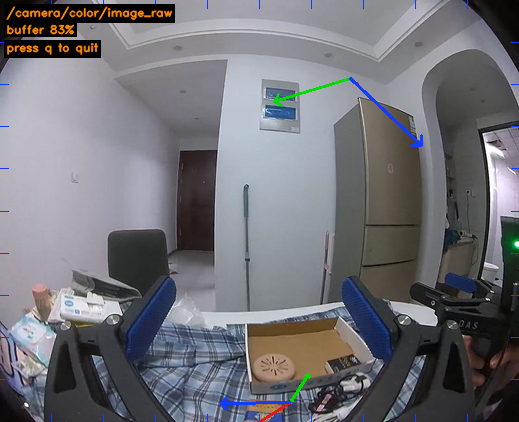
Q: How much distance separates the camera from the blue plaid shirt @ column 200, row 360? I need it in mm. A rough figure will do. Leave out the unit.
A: 301
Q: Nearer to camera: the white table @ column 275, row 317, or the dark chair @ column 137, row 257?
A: white table
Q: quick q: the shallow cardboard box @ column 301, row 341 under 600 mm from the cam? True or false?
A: true
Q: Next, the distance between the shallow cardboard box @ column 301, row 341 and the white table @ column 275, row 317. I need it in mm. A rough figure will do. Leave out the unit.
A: 144
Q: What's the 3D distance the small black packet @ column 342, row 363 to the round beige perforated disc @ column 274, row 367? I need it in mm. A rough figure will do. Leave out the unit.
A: 135
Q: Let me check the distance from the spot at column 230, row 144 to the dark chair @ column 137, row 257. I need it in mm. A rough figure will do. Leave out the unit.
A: 1051
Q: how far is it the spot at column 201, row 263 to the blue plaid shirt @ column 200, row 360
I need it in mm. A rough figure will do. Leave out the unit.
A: 3248
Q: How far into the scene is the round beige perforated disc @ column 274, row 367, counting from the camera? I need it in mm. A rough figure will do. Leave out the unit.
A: 299
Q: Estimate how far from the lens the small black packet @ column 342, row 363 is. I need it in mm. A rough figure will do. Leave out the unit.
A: 287
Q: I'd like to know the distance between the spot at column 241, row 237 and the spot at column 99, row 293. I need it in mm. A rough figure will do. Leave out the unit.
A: 1159
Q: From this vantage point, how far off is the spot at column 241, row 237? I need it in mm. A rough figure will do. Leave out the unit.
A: 1510
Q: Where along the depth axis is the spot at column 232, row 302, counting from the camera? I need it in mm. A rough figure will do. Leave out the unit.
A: 1534
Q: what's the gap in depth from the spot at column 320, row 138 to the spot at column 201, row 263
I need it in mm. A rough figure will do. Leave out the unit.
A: 1874
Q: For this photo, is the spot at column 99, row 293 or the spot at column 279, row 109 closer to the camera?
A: spot at column 99, row 293
